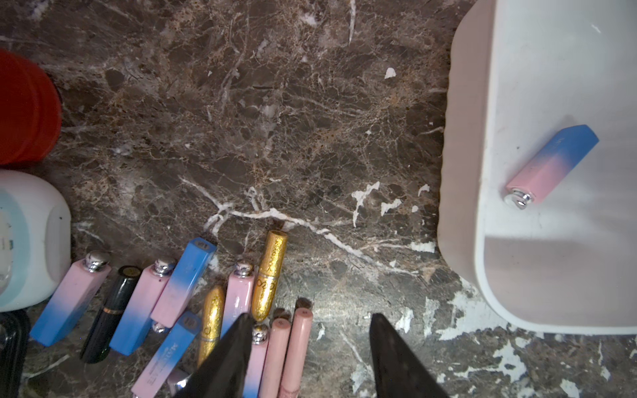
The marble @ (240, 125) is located 16cm from the end effector's fingertips.
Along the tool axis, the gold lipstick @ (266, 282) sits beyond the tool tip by 8cm.
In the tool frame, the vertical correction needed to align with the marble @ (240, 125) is 5cm up.
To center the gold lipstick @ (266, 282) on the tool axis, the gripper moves 4cm to the left and 6cm down.
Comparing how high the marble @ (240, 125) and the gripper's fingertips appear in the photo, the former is higher.
